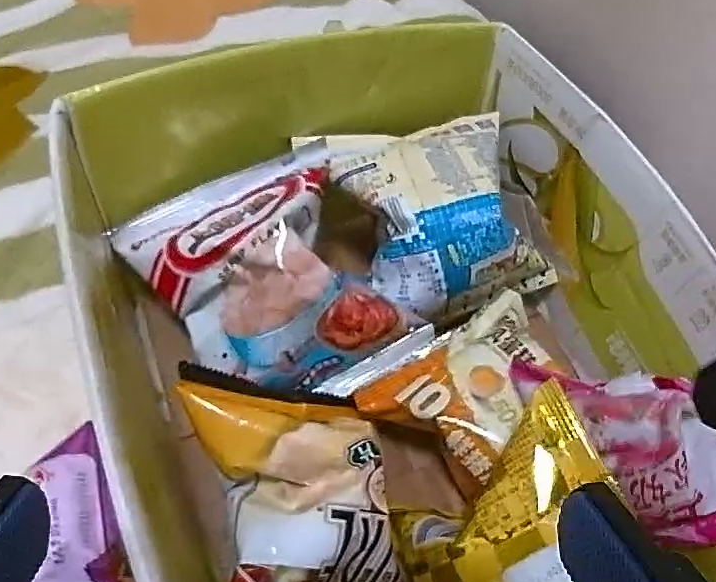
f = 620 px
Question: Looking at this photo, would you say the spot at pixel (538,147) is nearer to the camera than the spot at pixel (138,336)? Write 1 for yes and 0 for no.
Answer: 0

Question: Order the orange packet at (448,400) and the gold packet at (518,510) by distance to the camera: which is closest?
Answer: the gold packet

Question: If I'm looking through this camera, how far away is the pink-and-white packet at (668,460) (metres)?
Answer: roughly 0.211 metres

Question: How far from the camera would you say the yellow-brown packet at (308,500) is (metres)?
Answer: roughly 0.199 metres

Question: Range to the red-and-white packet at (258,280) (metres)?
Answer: roughly 0.260 metres

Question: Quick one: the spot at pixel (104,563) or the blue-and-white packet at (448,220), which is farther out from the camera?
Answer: the blue-and-white packet at (448,220)

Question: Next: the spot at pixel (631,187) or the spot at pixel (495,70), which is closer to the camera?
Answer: the spot at pixel (631,187)

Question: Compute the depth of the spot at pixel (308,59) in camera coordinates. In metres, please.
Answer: roughly 0.295 metres

